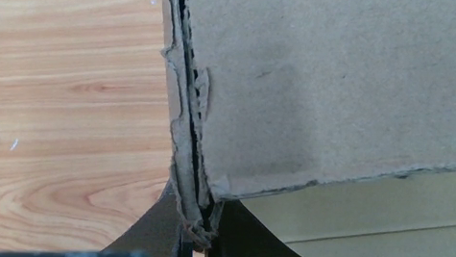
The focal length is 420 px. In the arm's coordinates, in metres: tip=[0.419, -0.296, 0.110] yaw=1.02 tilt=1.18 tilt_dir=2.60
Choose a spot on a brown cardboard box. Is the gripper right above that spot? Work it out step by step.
Brown cardboard box: pixel (384, 50)
Where the gripper would land: (200, 174)
Offset right in the picture ≈ 0.036 m
Offset up in the picture ≈ 0.008 m
Picture right, in the arm's axes = (cos(yaw), sin(yaw)) = (cos(1.02), sin(1.02)) = (0.523, 0.852)
Picture up, in the arm's axes = (-sin(yaw), cos(yaw)) = (-0.852, 0.523)
Move = offset right × picture right + offset up × picture up = 0.036 × (0.523, 0.852) + 0.008 × (-0.852, 0.523) = (0.012, 0.035) m
New position = tip + move = (0.419, -0.296) + (0.012, 0.035) = (0.431, -0.261) m
Length of the move = √(0.012² + 0.035²) = 0.037 m
Lined up (within 0.02 m)? 0.037 ≥ 0.02, so no
